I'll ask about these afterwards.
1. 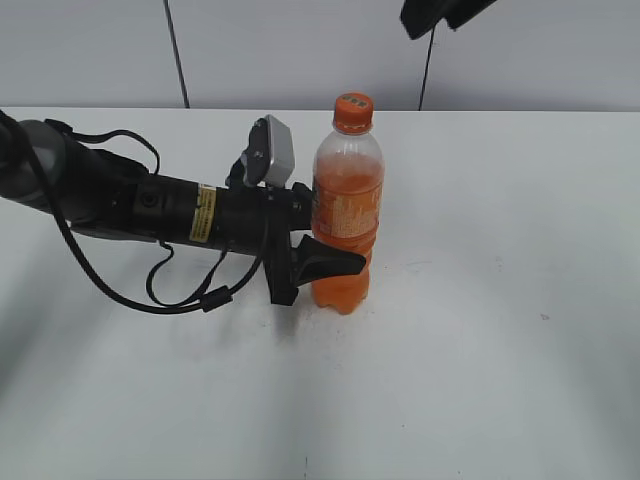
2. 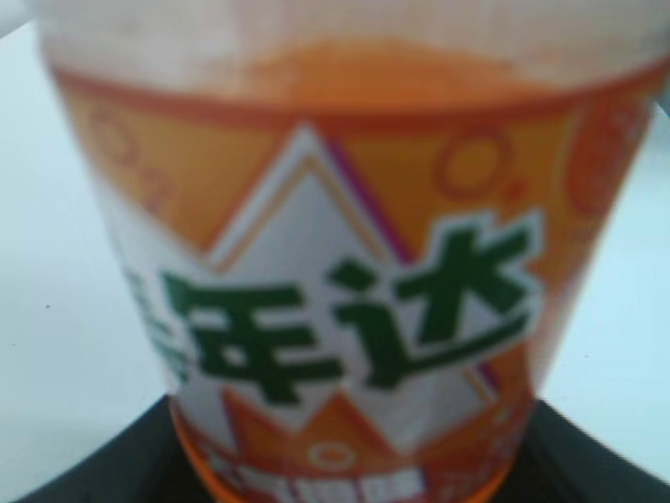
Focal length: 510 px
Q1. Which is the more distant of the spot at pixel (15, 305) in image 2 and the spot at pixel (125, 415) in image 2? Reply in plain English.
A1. Farther: the spot at pixel (15, 305) in image 2

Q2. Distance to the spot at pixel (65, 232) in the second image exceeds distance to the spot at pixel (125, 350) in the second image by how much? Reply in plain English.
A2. About 4.9 centimetres.

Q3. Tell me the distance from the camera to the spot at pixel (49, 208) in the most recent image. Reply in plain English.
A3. The spot at pixel (49, 208) in the most recent image sits about 26.5 centimetres away.

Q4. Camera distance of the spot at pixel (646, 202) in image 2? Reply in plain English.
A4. Maybe 27.4 centimetres.

